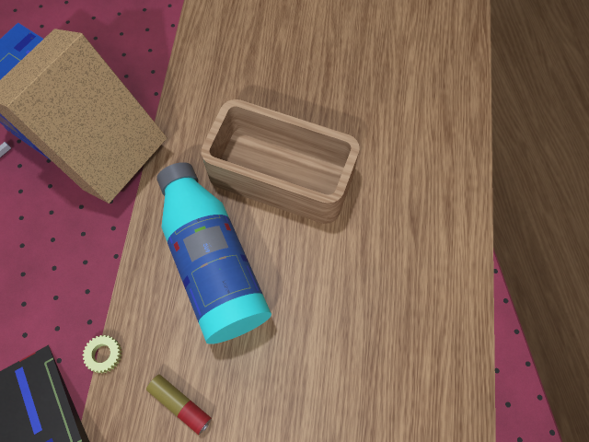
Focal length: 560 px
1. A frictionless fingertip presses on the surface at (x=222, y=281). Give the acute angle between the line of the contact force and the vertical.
approx. 4°
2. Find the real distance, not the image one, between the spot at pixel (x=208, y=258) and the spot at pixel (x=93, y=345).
approx. 112 mm
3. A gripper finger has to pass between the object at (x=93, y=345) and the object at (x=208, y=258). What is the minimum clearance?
approx. 63 mm
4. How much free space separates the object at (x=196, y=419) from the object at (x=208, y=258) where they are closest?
approx. 39 mm
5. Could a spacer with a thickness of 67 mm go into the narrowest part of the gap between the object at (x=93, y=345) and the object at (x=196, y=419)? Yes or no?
no
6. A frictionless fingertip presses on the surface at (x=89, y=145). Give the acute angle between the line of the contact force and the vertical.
approx. 61°
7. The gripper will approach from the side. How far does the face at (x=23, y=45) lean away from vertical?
approx. 90°
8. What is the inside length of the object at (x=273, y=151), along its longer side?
approx. 103 mm
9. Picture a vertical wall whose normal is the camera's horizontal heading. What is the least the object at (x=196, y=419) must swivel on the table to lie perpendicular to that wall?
approx. 53°
